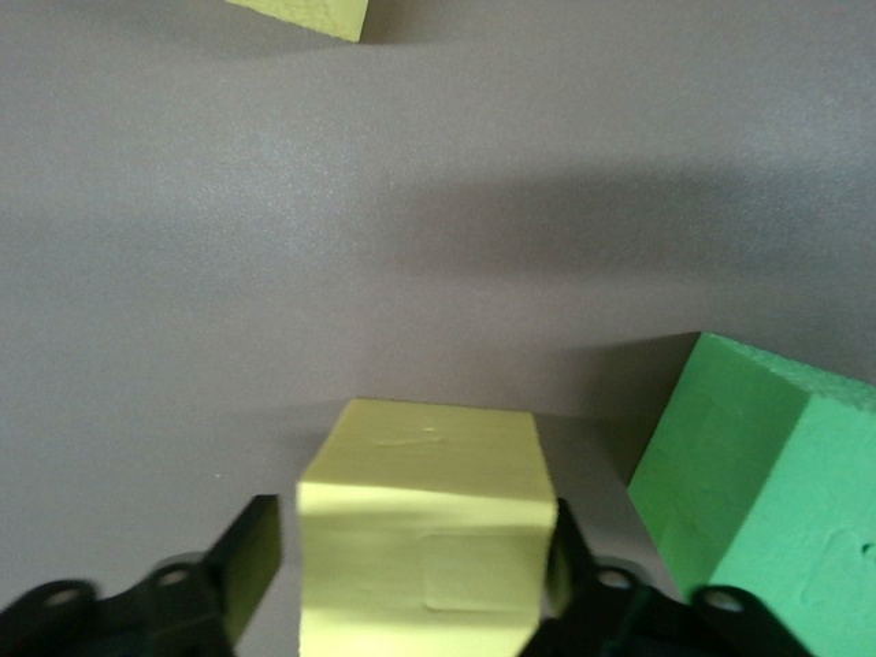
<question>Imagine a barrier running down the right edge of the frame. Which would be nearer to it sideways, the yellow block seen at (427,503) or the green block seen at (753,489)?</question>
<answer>the green block</answer>
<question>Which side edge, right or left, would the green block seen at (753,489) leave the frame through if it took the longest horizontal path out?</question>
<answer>left</answer>
